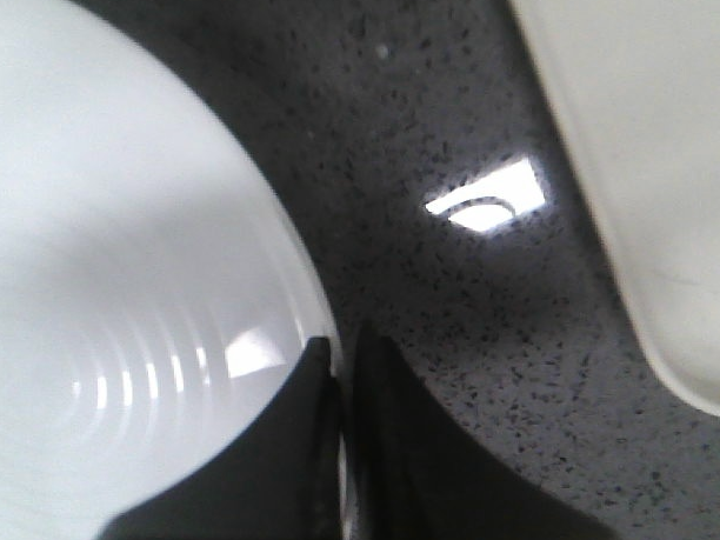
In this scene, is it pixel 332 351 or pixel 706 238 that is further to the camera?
pixel 706 238

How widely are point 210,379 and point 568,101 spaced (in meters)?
0.11

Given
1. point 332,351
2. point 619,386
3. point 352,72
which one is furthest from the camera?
point 619,386

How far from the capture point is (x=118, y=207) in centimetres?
13.7

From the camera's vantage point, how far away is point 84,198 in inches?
5.37

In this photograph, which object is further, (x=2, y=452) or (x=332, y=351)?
(x=2, y=452)

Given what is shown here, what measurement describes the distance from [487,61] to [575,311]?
6.9 cm

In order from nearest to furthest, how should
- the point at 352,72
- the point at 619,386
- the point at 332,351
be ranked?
the point at 332,351 → the point at 352,72 → the point at 619,386

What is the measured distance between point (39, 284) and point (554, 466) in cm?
14.7

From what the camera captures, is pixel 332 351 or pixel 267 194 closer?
pixel 332 351

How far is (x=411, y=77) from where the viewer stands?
5.53 inches

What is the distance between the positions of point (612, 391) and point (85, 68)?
0.16 m

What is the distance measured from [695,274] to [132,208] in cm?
14.3

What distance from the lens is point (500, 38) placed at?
0.452ft

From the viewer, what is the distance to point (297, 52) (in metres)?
0.14

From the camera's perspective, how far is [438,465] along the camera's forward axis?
0.07 meters

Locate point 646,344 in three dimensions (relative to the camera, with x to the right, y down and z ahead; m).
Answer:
(0.073, 0.019, 0.149)

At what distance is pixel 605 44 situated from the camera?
0.449ft

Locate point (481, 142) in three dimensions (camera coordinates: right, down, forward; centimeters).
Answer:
(3.1, -3.2, 14.5)

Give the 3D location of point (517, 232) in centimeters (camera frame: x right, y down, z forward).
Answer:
(4.1, -1.0, 15.1)

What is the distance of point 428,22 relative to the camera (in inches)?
5.40

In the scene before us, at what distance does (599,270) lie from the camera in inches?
6.04

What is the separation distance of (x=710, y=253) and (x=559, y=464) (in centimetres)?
7.1
